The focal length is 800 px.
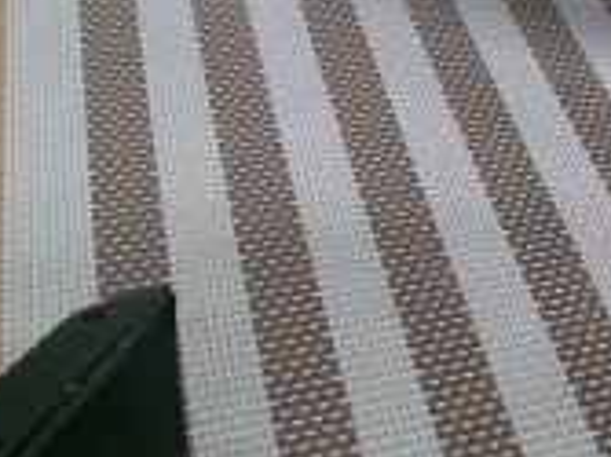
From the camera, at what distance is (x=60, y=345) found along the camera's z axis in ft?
0.27

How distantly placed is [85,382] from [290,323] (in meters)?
0.06

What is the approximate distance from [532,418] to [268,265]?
4.9 centimetres

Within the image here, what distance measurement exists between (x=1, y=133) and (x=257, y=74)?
1.89 inches

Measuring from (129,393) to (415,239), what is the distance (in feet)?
0.22

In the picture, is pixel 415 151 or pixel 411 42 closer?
pixel 415 151

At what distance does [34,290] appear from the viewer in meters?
0.13

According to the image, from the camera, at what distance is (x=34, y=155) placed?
15.1 centimetres

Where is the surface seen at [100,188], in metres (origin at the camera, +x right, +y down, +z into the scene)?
(-0.035, -0.007, 0.145)

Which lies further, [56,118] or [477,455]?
[56,118]

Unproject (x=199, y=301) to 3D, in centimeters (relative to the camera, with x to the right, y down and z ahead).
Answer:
(-1.6, 1.2, 12.9)

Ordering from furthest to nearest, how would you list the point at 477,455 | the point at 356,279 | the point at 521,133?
1. the point at 521,133
2. the point at 356,279
3. the point at 477,455

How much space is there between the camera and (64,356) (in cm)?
7.8

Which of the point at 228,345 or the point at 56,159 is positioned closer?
the point at 228,345

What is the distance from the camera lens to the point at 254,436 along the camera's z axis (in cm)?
11.4

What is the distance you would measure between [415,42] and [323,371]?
3.21 inches

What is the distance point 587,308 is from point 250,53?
86mm

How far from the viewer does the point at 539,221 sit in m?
0.14

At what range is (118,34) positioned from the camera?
17.2 cm

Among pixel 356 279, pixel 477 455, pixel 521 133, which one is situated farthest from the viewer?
pixel 521 133

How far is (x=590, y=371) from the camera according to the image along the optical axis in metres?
0.12

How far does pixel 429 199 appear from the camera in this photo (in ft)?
0.47

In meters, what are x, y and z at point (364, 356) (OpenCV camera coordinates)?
(0.009, 0.020, 0.122)
